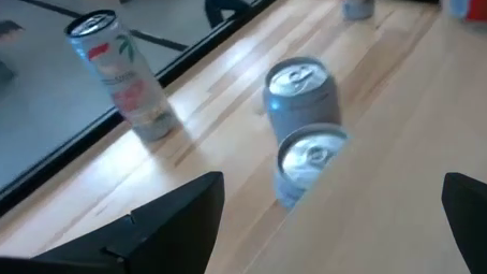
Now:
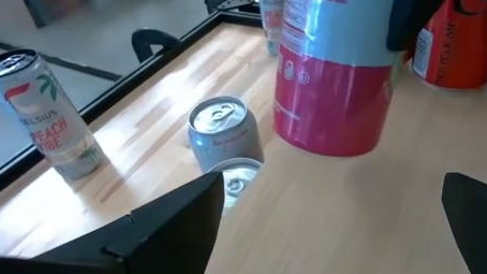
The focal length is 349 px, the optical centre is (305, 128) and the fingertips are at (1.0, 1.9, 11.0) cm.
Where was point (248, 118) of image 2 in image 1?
[329, 81]
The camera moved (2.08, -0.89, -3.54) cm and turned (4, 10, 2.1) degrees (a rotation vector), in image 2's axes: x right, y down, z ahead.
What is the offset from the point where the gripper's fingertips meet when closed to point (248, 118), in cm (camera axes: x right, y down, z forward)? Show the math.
Same point in image 1: (329, 81)
Lens distortion: small
With the camera's turn undone = (329, 81) rotated by (-4, -10, -2.1) degrees = (267, 106)
Parallax in x = 267 - 248 = 19 px
Pixels from centre = 267 - 305 = -38 px
Depth = (focal length · move right - pixels from centre · move ahead) / parallax = (349 · 2.08 - (-38) · (-3.54)) / 19 = (725.92 - 134.52) / 19 = 591.4 / 19 = 31.1 cm
Right of the camera = (x - centre x) · depth / focal length = (248 - 305) · 31.1 / 349 = -5.1 cm
Down from the camera = (y - centre y) · depth / focal length = (118 - 128) · 31.1 / 349 = -0.9 cm
From the fingertips = (right, down, depth) - fingertips = (-5.1, -0.9, 31.1) - (1.0, 1.9, 11.0) = (-6.1, -2.8, 20.1) cm
Between the fingers? no
